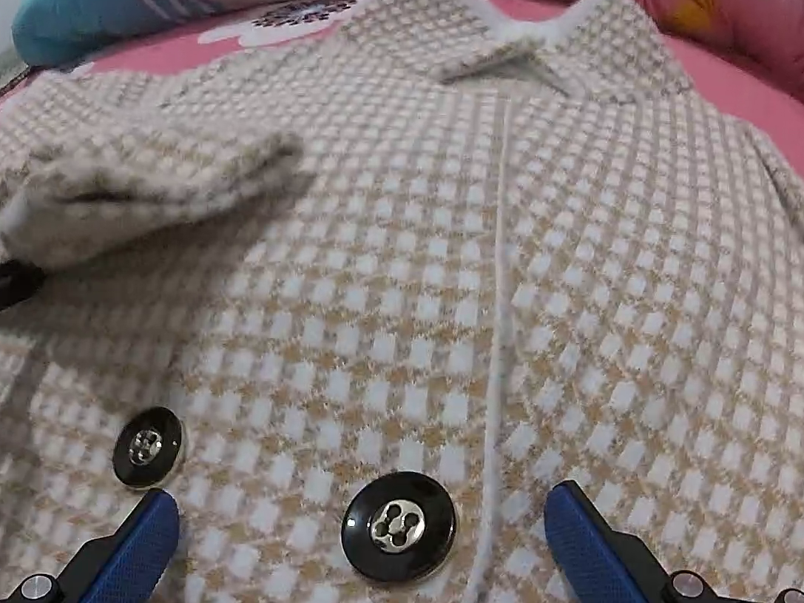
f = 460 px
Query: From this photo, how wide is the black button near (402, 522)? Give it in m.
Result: 0.025 metres
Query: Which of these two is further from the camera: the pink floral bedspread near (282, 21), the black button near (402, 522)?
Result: the pink floral bedspread
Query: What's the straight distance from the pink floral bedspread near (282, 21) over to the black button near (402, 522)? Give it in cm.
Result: 52.4 centimetres
